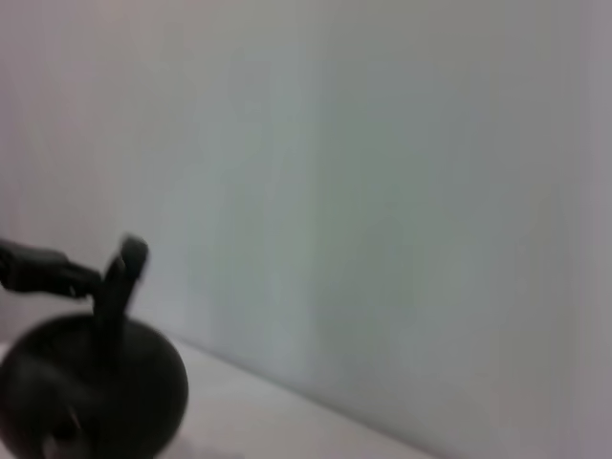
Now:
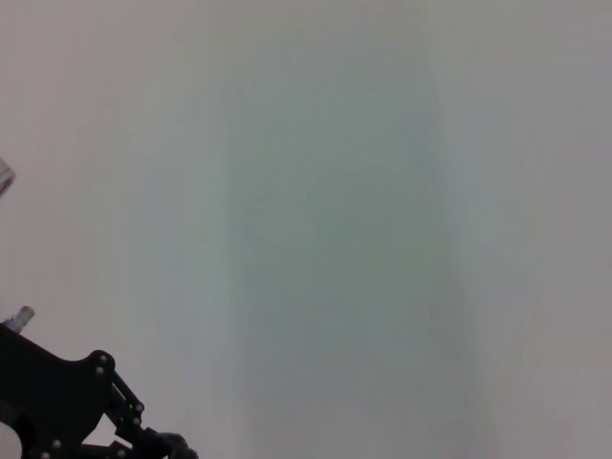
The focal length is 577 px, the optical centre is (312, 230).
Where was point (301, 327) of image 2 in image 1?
[381, 222]
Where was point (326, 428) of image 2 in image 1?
[396, 329]
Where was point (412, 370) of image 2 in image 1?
[503, 281]
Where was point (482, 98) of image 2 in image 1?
out of view
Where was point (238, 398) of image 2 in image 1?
[306, 286]
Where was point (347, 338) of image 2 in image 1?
[432, 238]
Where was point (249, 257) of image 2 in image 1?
[331, 141]
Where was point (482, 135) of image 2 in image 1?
out of view
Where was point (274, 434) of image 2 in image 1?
[340, 327]
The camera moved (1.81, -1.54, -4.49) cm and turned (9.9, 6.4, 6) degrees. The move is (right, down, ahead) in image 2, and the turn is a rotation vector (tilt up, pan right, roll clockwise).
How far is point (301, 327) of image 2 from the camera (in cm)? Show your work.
Match in image 1: (381, 222)
Lens distortion: small
Without the rotation = (381, 222) rotated by (-9.9, -6.4, -6) degrees = (321, 318)
Disparity in x = 321 - 301 = 20 px
Pixels from centre = 321 - 312 = 9 px
Depth = (focal length · move right - pixels from centre · move ahead) / disparity = (577 · 1.81 - 9 · (-4.49)) / 20 = (1044.37 - (-40.41)) / 20 = 1084.78 / 20 = 54.2 cm
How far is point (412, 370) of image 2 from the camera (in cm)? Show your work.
Match in image 1: (503, 281)
Lens distortion: small
Without the rotation = (503, 281) rotated by (-9.9, -6.4, -6) degrees = (447, 364)
Disparity in x = 447 - 412 = 35 px
Pixels from centre = 447 - 312 = 135 px
Depth = (focal length · move right - pixels from centre · move ahead) / disparity = (577 · 1.81 - 135 · (-4.49)) / 35 = (1044.37 - (-606.15)) / 35 = 1650.52 / 35 = 47.2 cm
